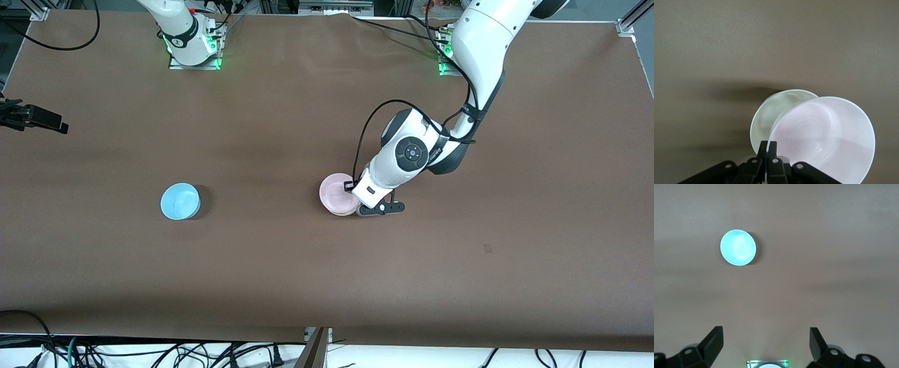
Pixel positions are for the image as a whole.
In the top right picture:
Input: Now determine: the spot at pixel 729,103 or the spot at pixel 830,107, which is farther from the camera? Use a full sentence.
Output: From the camera's viewpoint, the farther of the spot at pixel 729,103 and the spot at pixel 830,107 is the spot at pixel 729,103.
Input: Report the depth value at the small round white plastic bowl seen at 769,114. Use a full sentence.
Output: In this image, the depth of the small round white plastic bowl seen at 769,114 is roughly 0.236 meters.
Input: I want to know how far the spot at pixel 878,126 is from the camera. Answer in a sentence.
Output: The camera's distance to the spot at pixel 878,126 comes out to 0.300 meters.
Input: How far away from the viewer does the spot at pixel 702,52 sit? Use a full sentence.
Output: The distance from the camera to the spot at pixel 702,52 is 0.200 meters.
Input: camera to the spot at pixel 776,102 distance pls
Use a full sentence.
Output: The distance from the camera to the spot at pixel 776,102 is 0.234 meters.
